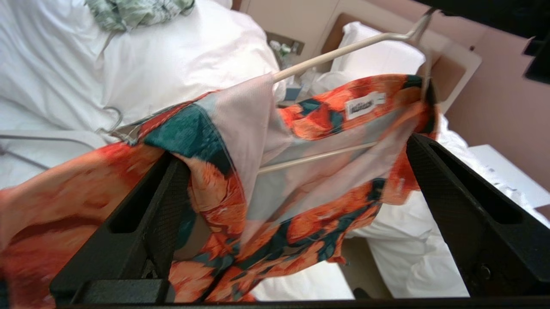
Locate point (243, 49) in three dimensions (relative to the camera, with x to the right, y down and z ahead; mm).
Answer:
(-116, -415, 1064)

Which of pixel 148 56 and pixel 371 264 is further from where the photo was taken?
pixel 371 264

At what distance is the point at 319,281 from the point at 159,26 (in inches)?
33.12

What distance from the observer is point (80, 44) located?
2.404 feet

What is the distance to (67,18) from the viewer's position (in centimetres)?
70.7

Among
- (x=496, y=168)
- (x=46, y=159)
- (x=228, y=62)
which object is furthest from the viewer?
(x=496, y=168)

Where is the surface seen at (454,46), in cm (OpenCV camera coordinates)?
(148.3, -91.9, 225.8)

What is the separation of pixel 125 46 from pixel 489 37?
8.935 feet

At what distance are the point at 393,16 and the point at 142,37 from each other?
1.894m

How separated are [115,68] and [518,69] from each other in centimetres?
267.6

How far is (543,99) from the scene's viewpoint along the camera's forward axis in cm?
195.9

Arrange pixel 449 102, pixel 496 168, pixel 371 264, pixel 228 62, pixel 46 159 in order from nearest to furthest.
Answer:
pixel 46 159, pixel 228 62, pixel 371 264, pixel 496 168, pixel 449 102

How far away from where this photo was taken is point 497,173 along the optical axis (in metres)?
1.833

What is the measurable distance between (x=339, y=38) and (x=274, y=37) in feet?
1.632

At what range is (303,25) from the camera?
1827mm

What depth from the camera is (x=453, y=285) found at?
87.0cm

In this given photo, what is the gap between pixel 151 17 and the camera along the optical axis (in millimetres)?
762

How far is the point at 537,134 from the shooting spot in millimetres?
1981

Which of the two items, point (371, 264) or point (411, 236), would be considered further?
point (371, 264)

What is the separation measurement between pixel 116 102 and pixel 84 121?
0.331 ft

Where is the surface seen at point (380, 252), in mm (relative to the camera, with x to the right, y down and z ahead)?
(461, 408, 1193)

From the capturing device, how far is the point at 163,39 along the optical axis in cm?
81.3

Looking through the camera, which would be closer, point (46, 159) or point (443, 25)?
point (46, 159)
